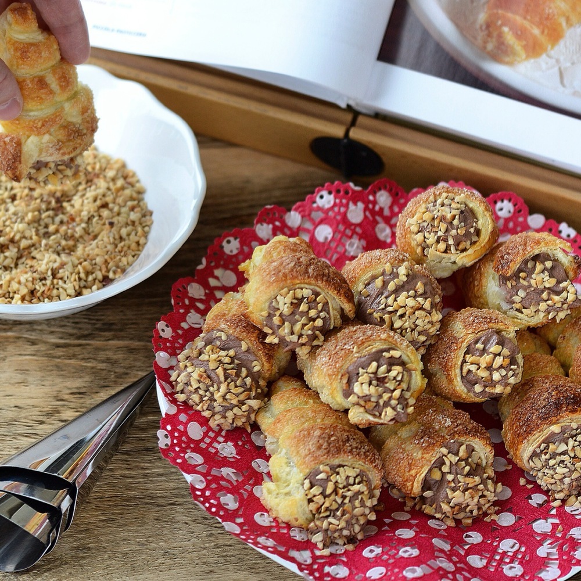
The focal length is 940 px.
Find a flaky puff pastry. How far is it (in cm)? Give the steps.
Position in the image: (318, 467)
Edge pixels: (279, 380), (352, 546)
Size in pixels = √((352 - 279)² + (546 - 380)²) = 181 px
Actual size ≈ 7.0 cm
Distance from the camera = focal length × actual size / size in pixels = 940 × 7.0 / 181 = 36.4 cm
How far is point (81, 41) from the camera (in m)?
0.395
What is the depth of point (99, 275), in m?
0.435
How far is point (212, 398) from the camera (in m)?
0.379
